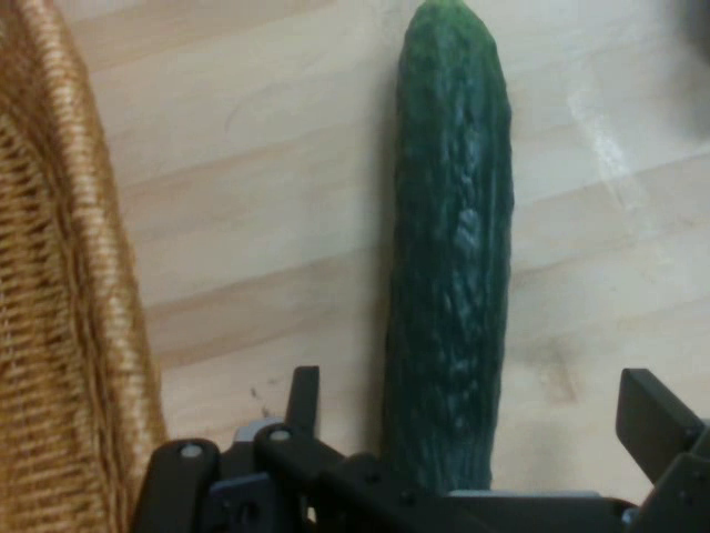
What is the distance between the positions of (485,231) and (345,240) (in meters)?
0.059

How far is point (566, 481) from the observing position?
23.0 cm

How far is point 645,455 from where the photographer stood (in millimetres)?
154

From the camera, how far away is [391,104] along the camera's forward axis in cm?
25.4

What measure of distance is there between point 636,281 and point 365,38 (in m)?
0.135

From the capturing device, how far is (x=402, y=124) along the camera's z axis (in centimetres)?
22.6

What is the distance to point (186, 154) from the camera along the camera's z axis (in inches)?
10.10

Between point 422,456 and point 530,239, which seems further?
point 530,239

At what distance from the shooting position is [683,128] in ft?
0.806

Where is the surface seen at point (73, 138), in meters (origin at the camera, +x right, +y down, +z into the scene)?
(-0.075, -0.034, 0.181)

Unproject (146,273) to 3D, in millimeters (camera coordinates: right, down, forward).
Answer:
(-78, 3, 250)

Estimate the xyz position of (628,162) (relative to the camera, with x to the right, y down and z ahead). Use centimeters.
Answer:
(9.9, -3.7, 24.5)

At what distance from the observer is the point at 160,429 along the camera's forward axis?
17.0cm

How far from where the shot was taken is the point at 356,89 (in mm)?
256

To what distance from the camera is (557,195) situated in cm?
24.5

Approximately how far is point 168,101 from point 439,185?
0.382ft

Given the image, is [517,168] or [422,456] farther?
[517,168]

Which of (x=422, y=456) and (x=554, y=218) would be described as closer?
(x=422, y=456)

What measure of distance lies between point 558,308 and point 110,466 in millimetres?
165

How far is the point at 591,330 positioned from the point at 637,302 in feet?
0.061

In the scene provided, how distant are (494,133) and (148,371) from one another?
0.417 feet
